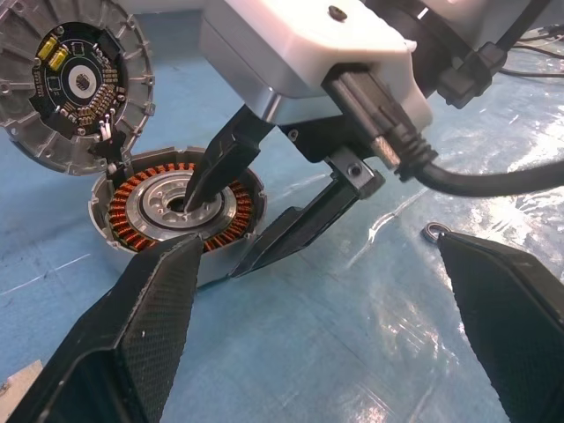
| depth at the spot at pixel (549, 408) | 63 millimetres. |
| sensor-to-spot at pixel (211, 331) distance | 169 millimetres. |
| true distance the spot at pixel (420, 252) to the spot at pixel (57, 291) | 213 millimetres. |
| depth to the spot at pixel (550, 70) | 575 millimetres. |
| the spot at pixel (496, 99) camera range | 458 millimetres. |
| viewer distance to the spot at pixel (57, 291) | 178 millimetres. |
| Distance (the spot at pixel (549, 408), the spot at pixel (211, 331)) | 137 millimetres. |
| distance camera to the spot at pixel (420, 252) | 225 millimetres. |
